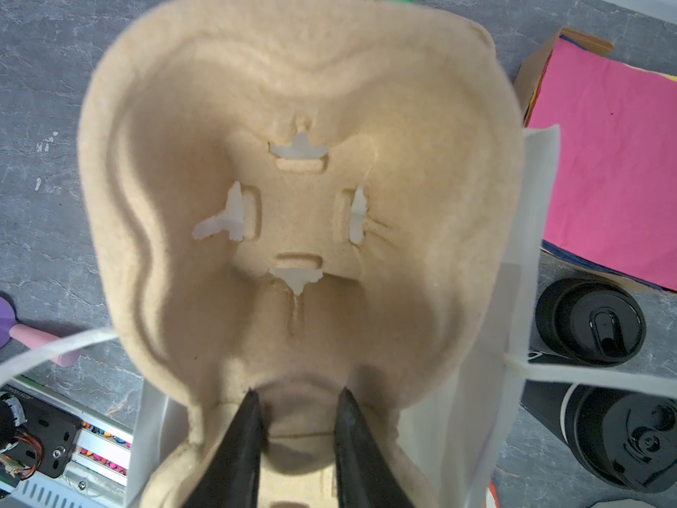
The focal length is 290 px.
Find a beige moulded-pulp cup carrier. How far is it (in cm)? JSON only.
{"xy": [298, 211], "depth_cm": 11.0}
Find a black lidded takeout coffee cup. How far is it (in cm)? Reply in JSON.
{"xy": [591, 321], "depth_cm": 30.8}
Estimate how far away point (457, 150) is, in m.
0.071
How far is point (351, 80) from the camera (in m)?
0.064
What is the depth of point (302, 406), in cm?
8.7
